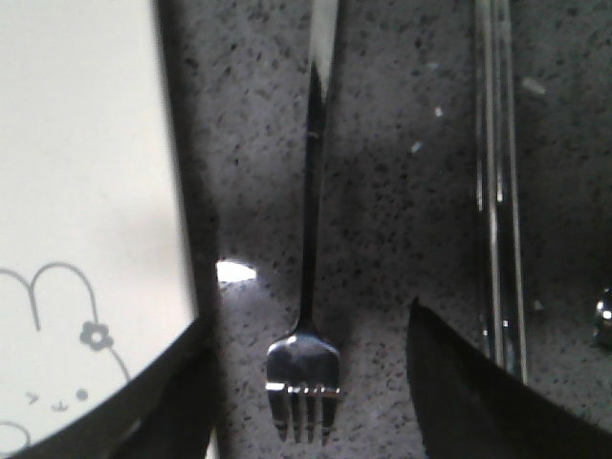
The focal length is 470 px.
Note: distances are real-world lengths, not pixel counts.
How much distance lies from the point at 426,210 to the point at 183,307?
87 mm

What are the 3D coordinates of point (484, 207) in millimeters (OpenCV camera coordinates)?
(57, -3, 150)

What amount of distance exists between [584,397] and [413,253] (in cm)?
7.5

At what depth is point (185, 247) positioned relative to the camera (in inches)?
6.23

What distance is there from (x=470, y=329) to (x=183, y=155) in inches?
4.42

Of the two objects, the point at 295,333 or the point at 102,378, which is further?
the point at 102,378

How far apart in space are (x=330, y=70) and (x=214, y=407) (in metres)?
0.102

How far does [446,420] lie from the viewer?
3.47 inches

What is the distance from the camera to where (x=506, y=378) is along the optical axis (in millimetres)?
82

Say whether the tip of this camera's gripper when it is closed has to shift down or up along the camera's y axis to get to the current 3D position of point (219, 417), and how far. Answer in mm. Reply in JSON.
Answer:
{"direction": "down", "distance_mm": 40}

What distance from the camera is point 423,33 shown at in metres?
0.143

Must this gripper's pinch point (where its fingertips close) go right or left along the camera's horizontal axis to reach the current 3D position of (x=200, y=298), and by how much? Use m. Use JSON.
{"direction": "left", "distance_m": 0.039}

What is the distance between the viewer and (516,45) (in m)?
0.142

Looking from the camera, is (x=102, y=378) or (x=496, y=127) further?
(x=102, y=378)

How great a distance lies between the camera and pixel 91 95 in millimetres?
154

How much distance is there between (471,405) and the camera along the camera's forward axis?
7.4 centimetres

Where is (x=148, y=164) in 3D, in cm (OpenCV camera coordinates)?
(-5.1, -1.8, 15.6)

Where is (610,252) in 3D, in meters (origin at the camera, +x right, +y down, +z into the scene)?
(0.097, 0.011, 0.149)

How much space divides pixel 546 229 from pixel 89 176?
0.150 meters

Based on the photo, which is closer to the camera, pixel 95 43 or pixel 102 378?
pixel 95 43

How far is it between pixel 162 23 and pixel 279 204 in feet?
0.223

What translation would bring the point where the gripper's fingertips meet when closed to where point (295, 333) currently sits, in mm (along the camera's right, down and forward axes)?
(-6, 5, 34)

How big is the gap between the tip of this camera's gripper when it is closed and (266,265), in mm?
49

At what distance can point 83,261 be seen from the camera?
0.165 meters

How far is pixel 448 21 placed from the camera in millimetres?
142
